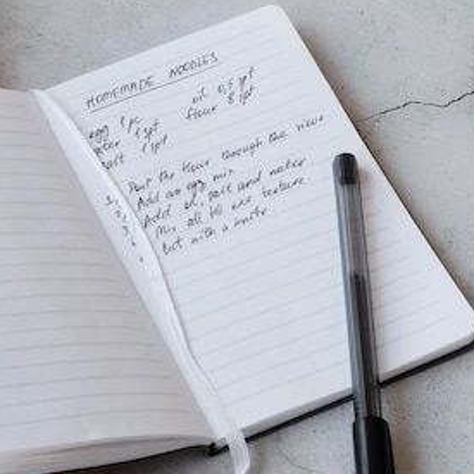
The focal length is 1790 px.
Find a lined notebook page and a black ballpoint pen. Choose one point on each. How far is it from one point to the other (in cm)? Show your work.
Lined notebook page: at (261, 214), depth: about 62.8 cm
Black ballpoint pen: at (364, 364), depth: about 58.7 cm
Difference in the image plane: about 5.6 cm
Depth difference = 62.8 - 58.7 = 4.1 cm
Total distance = sqrt(difference in the image plane^2 + depth difference^2) = sqrt(5.6^2 + 4.1^2) = 6.9 cm
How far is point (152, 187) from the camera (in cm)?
63.5
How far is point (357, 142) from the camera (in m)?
0.646
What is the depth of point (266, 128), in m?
0.650
